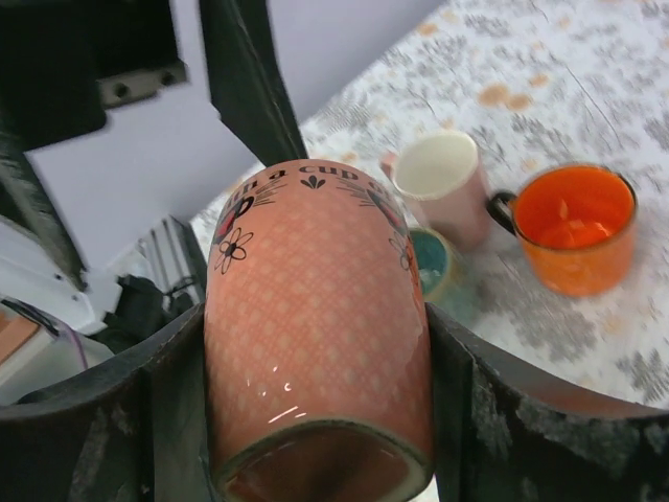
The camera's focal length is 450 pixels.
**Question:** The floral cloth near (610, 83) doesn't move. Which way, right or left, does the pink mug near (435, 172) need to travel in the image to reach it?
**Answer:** Right

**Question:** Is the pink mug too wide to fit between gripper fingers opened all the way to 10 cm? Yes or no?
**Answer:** No

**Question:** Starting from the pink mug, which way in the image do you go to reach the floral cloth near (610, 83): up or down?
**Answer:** Up

